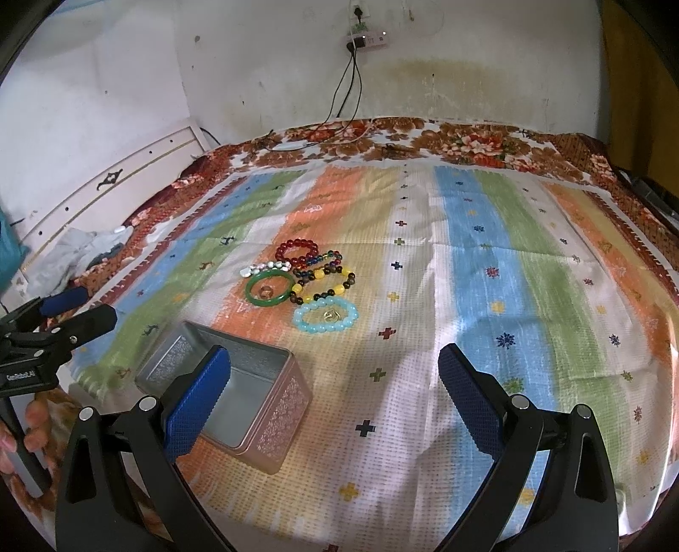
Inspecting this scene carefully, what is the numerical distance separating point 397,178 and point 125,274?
0.714m

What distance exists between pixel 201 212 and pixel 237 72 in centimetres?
83.0

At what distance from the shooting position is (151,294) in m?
0.397

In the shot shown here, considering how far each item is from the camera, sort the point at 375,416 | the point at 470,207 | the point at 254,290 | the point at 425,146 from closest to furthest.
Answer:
1. the point at 375,416
2. the point at 254,290
3. the point at 470,207
4. the point at 425,146

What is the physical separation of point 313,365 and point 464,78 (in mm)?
1130

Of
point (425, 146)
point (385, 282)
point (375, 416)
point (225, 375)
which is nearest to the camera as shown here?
point (225, 375)

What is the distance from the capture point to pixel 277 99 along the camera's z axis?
38.32 inches

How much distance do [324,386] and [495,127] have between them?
1.100 meters

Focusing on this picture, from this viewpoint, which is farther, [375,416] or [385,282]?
[385,282]

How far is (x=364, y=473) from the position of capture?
160 mm

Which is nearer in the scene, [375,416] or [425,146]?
[375,416]

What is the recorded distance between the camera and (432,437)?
0.597ft

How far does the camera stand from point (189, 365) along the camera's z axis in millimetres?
246

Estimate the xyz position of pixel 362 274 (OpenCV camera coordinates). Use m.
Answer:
(0.033, -0.005, 0.363)

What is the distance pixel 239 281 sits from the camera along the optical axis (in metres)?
0.387

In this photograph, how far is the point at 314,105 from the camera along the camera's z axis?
0.967 m

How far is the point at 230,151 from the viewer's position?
1046 mm

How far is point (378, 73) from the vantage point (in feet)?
2.650

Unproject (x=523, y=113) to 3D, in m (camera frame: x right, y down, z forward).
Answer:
(0.780, -0.692, 0.721)

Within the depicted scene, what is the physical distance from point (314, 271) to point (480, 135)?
862mm

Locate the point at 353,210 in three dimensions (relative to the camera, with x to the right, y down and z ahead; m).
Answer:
(0.030, -0.137, 0.514)

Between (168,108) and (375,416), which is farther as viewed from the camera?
(168,108)

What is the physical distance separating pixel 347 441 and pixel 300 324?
0.497 feet
